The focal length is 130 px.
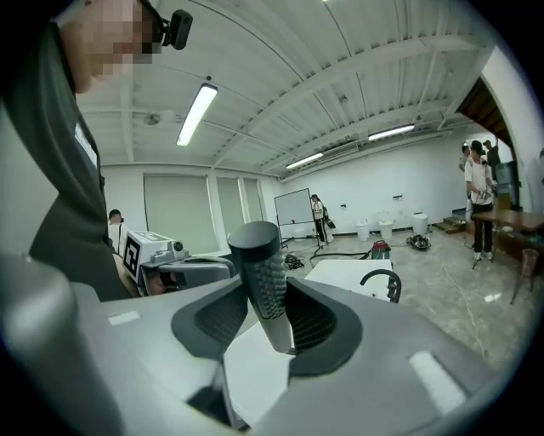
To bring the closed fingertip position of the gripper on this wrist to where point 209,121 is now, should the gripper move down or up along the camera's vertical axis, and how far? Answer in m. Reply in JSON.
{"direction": "up", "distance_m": 1.578}

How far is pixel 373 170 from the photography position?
340.7 cm

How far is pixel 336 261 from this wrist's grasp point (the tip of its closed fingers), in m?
1.52

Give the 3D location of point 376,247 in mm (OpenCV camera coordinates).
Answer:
(1755, 527, 1751)

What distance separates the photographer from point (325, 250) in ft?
11.07

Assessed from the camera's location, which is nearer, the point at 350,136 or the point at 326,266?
the point at 326,266

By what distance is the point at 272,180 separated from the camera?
5205 mm

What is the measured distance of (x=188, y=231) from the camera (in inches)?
114.14

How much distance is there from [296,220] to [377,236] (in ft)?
8.65

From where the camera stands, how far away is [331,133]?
272.0cm

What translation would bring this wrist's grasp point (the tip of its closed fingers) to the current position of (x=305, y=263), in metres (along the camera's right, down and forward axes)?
(0.826, 1.062, 2.726)

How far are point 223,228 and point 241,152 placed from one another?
6.994 ft

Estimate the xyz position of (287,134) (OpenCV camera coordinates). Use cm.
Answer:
(41.3, -191.4, 275.1)

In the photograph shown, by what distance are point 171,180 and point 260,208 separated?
302.0 cm

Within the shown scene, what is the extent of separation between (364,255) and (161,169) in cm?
503.2

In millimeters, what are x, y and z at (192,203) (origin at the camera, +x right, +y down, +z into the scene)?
(-2023, -303, 3044)

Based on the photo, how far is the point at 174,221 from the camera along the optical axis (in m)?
2.69

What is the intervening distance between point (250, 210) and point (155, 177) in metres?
2.98

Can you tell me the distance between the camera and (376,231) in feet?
11.64

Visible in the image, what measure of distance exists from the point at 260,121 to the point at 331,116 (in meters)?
1.52

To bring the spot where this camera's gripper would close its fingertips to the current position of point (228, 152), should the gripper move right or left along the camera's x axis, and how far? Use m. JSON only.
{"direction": "left", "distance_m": 0.943}

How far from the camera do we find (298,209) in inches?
146.07

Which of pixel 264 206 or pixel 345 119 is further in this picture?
pixel 264 206

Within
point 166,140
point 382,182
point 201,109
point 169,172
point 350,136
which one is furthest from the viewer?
point 382,182

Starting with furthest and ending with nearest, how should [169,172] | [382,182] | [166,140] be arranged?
[382,182], [169,172], [166,140]

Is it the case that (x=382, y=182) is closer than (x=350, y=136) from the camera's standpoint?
No

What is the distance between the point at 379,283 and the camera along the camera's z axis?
3.050 feet
